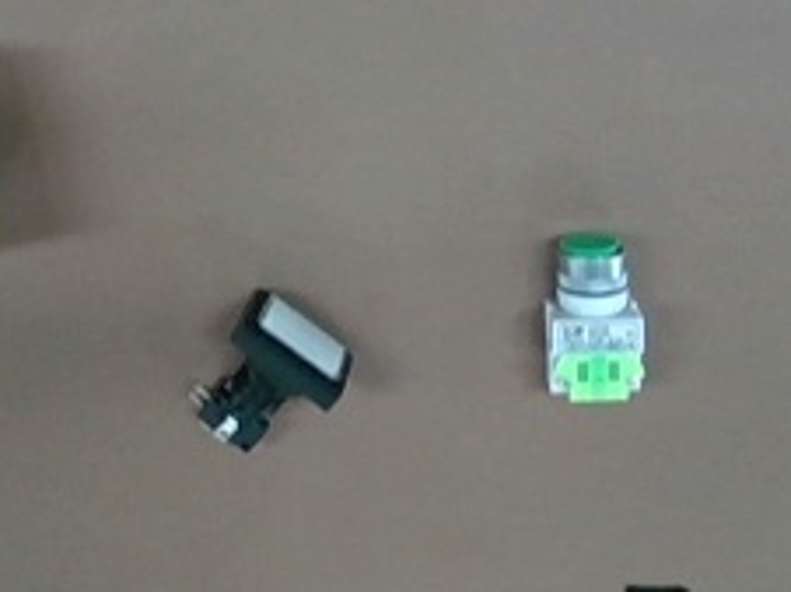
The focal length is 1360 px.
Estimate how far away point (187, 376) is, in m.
0.584
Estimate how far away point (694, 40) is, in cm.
54.4
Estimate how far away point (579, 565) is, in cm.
59.1
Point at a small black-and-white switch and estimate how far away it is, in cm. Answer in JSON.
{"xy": [278, 362], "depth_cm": 54.7}
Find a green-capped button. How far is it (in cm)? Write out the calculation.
Position in the image: (589, 320)
Opposite edges: (595, 232), (595, 404)
Apparent size = 404 - 232 = 172 px
Actual size ≈ 6.9 cm
Depth = focal length * actual size / apparent size = 1360 * 6.9 / 172 = 54.6 cm
